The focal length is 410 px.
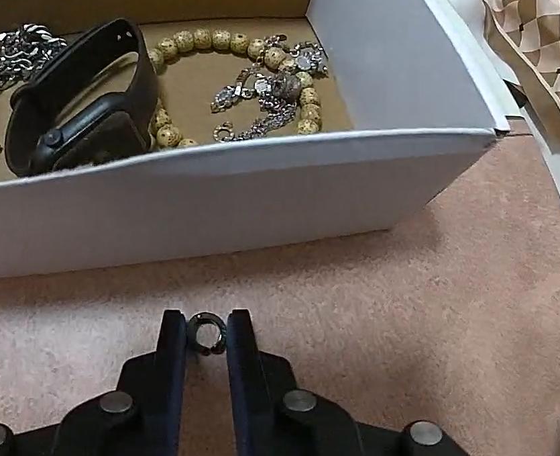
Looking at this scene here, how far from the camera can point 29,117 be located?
12.6 cm

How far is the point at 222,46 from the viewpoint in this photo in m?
0.169

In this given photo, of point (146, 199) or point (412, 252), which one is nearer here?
point (146, 199)

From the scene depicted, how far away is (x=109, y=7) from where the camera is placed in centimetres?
15.2

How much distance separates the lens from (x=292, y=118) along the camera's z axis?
166 mm

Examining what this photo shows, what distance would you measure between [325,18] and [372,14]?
4.0 centimetres

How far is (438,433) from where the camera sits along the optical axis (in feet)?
0.230

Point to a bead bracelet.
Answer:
(220, 40)

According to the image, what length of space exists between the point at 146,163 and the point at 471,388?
0.148 metres

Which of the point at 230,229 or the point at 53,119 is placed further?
the point at 53,119

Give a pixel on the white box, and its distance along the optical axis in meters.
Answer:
[132,222], 0.094 meters

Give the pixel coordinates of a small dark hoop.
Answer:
(208, 332)

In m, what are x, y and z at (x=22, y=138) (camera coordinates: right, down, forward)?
(-0.090, -0.032, 0.122)

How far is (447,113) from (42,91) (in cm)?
14.0

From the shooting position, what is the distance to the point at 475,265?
16.5cm

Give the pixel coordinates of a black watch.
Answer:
[80, 94]

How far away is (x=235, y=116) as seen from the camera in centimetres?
16.1

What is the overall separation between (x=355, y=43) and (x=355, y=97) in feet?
0.076

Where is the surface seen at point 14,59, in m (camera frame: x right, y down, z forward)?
(-0.113, -0.074, 0.140)

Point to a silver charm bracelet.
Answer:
(267, 87)

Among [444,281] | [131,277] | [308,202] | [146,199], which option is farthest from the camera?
[444,281]

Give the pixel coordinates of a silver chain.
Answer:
[19,53]

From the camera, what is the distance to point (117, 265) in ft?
0.423
